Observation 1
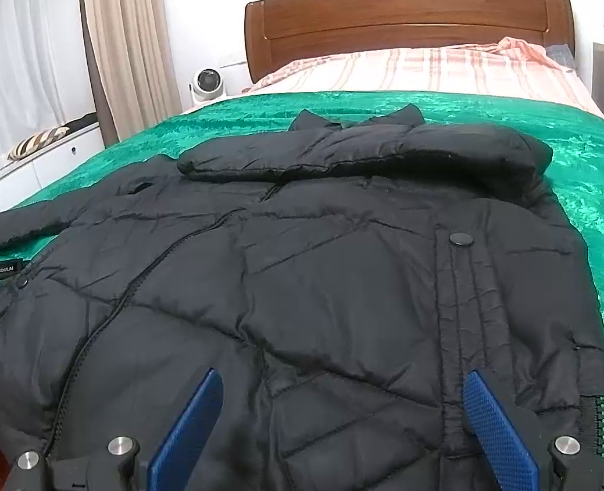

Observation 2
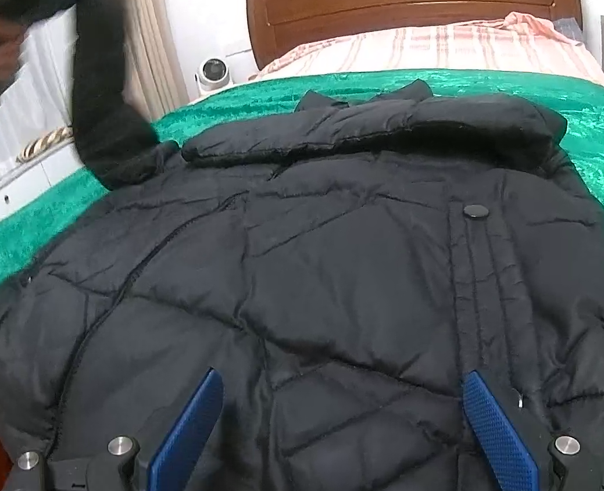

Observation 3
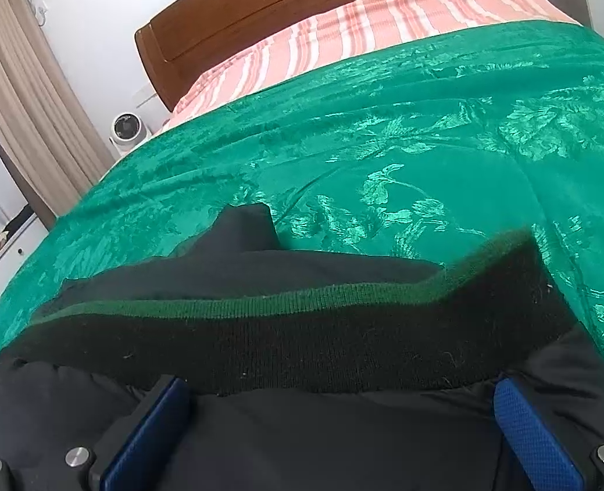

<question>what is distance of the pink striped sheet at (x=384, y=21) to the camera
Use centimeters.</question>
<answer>101.1</answer>
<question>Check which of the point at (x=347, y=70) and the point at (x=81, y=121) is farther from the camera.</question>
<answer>point at (x=81, y=121)</answer>
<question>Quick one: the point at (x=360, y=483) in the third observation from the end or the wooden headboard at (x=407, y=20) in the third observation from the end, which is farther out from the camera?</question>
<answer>wooden headboard at (x=407, y=20) in the third observation from the end</answer>
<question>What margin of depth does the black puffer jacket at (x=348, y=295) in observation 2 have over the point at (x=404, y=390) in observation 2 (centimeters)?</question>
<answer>3.8</answer>
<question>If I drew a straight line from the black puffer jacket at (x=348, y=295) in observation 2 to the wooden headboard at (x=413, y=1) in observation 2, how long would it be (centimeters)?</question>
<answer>187.0</answer>
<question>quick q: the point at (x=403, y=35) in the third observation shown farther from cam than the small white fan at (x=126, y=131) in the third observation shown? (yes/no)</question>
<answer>no</answer>
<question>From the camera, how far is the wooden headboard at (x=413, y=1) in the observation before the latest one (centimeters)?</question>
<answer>143.5</answer>
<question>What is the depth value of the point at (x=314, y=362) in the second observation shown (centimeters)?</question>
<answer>13.2</answer>
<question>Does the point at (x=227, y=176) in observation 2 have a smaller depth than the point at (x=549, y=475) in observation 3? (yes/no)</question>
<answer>no</answer>
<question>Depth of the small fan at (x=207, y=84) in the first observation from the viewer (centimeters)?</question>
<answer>215.4</answer>
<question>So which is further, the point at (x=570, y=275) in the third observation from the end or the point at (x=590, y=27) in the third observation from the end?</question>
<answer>point at (x=590, y=27) in the third observation from the end</answer>
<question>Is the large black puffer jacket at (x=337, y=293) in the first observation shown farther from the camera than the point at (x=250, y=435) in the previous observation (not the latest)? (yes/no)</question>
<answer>yes</answer>
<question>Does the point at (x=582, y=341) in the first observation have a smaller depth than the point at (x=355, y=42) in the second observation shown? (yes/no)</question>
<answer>yes</answer>
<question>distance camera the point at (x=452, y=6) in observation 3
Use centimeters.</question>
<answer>91.1</answer>
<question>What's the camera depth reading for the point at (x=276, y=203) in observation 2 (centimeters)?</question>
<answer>24.1</answer>
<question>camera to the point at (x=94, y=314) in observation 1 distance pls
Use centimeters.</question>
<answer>20.3</answer>
